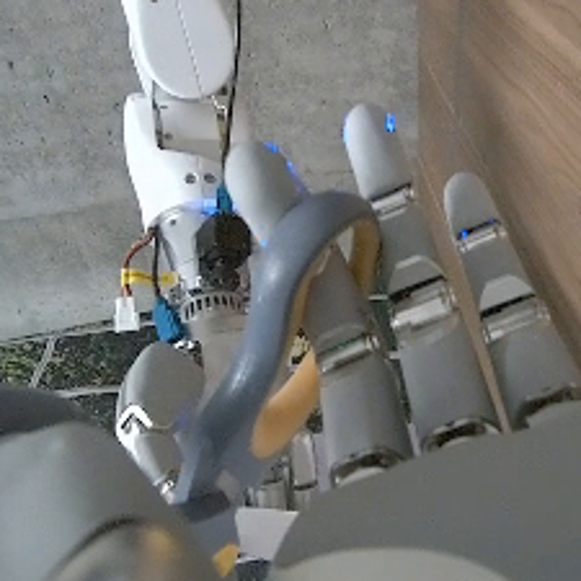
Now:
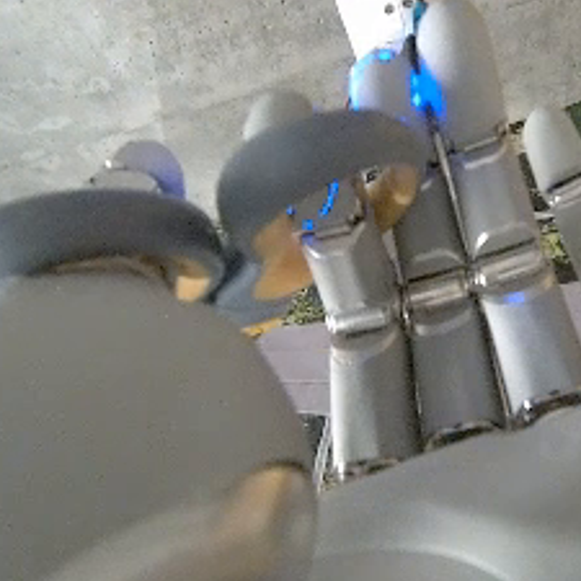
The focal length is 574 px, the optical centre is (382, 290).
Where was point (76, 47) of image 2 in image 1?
out of view
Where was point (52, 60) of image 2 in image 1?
out of view
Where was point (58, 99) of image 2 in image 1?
out of view
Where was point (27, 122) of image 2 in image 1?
out of view
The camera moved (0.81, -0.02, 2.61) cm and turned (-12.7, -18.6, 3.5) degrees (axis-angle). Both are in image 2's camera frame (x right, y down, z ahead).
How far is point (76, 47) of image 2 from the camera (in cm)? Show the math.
In image 1: out of view, so can't triangulate
Estimated depth ≈ 94.0 cm
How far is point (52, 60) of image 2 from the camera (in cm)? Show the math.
In image 1: out of view, so can't triangulate
Estimated depth ≈ 95.8 cm
